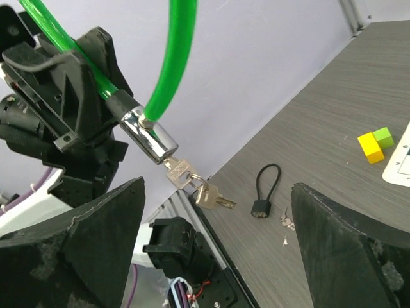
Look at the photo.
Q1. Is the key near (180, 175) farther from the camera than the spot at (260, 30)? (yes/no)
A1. No.

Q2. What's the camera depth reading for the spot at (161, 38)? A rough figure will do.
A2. 0.67 m.

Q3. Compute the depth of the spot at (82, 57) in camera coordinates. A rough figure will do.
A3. 0.18 m.

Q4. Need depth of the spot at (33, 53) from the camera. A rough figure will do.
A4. 0.24 m.

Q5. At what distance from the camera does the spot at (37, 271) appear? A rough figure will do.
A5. 0.07 m.

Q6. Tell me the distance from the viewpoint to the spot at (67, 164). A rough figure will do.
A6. 0.34 m.

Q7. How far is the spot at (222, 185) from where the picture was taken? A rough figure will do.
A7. 0.71 m.

